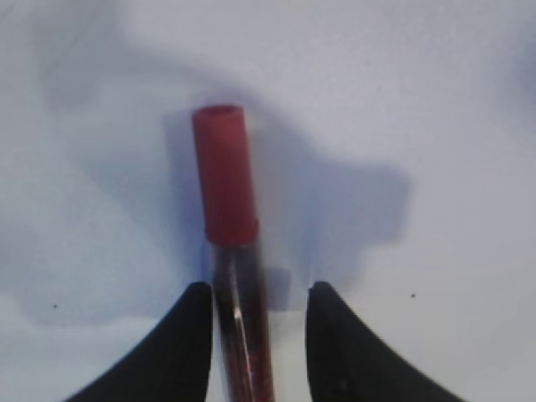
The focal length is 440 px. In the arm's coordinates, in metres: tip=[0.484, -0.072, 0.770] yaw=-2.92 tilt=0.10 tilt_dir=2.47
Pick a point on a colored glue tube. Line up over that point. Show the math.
Colored glue tube: pixel (235, 266)
Where the gripper would land: (260, 313)
Gap right in the image ~ -0.006 m
Gap up in the image ~ 0.018 m
Image right, in the arm's axes = (cos(yaw), sin(yaw)) = (cos(-2.92), sin(-2.92)) = (-0.976, -0.220)
Image up, in the arm's axes = (-sin(yaw), cos(yaw)) = (0.220, -0.976)
Move = gap right * image right + gap up * image up = -0.006 * (-0.976, -0.220) + 0.018 * (0.220, -0.976) = (0.010, -0.016) m
New position = tip + move = (0.484, -0.072) + (0.010, -0.016) = (0.494, -0.088) m
Distance to move = sqrt(0.010**2 + (-0.016)**2) = 0.019 m
Already lined up (within 0.02 m)? 0.019 < 0.02, so yes
